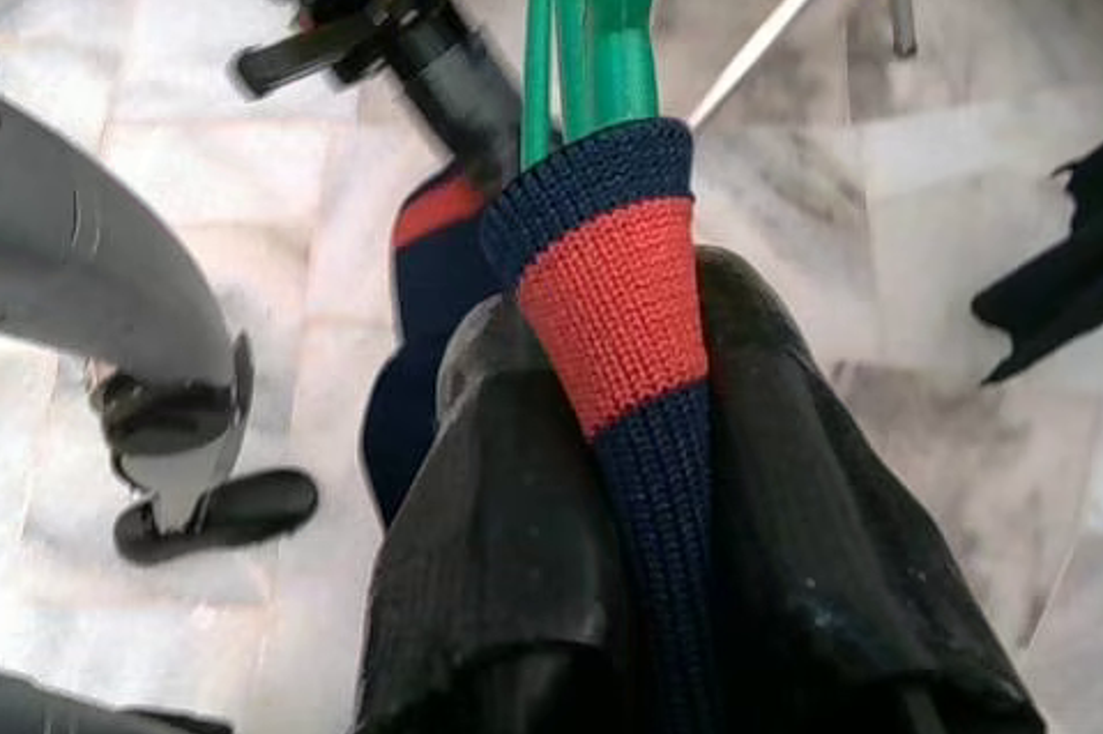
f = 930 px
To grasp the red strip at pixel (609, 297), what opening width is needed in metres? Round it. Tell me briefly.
That'd be about 0.01 m.
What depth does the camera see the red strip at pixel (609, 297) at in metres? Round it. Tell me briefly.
Approximately 0.06 m.
